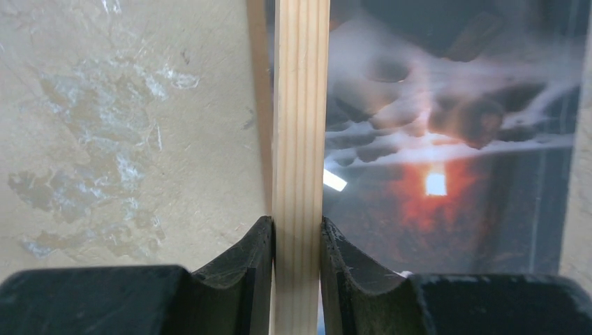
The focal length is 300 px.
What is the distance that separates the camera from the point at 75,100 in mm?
233

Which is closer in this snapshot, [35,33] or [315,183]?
[315,183]

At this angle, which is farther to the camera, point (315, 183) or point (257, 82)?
point (257, 82)

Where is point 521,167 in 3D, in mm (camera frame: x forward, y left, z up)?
(299, -219, 5)

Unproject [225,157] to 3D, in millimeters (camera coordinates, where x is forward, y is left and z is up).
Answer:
(258, 65, 12)

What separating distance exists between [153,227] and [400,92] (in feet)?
0.804

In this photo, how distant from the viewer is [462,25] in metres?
0.261

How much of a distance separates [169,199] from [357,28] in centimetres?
21.3

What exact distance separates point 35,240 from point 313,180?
0.263m

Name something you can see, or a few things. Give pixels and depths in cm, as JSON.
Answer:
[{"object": "orange-red glow among grey-blue clouds", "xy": [432, 139], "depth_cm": 27.9}]

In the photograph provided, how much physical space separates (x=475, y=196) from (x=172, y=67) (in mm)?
299

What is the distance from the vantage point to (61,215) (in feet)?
0.817

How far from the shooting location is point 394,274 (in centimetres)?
8.1

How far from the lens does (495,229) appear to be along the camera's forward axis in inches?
12.16

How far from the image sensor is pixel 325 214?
0.278m

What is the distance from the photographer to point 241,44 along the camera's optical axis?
0.242m

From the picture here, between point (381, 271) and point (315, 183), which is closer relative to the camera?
point (381, 271)

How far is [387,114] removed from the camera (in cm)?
26.7
